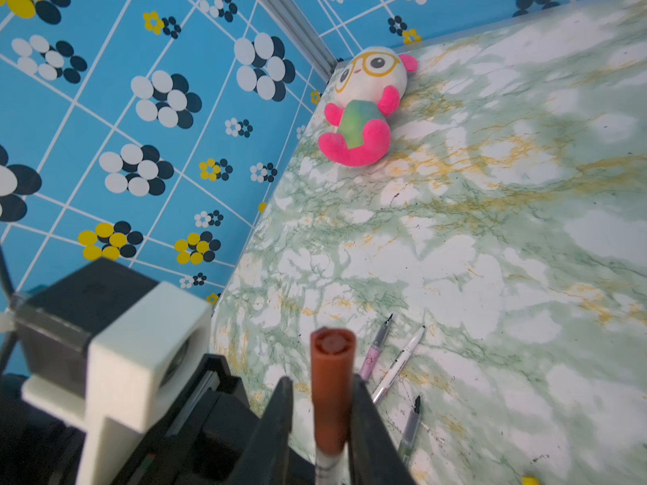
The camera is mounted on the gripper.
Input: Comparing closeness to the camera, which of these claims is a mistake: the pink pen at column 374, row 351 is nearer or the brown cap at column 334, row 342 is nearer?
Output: the pink pen is nearer
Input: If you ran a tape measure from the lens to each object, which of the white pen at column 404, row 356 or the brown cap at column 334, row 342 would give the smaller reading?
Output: the brown cap
